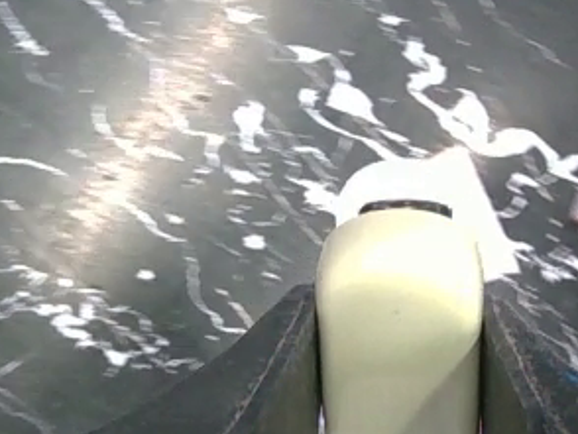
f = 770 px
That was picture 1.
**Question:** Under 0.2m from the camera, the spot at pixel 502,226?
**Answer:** no

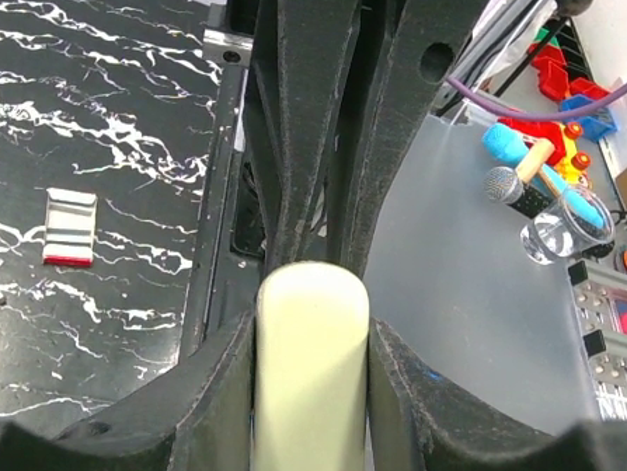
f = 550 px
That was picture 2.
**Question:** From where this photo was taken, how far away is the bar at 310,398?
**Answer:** 0.131m

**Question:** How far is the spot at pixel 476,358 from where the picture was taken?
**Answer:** 0.621m

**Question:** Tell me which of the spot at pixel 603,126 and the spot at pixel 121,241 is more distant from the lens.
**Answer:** the spot at pixel 603,126

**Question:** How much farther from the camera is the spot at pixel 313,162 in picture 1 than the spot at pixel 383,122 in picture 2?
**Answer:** 0.225m

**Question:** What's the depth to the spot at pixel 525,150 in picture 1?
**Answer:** 0.382m

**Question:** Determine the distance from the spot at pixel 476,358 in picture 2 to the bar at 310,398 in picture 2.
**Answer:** 0.534m

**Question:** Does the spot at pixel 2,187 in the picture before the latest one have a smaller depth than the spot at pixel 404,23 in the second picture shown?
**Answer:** no

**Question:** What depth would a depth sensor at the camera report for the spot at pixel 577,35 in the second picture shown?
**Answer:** 2.993m

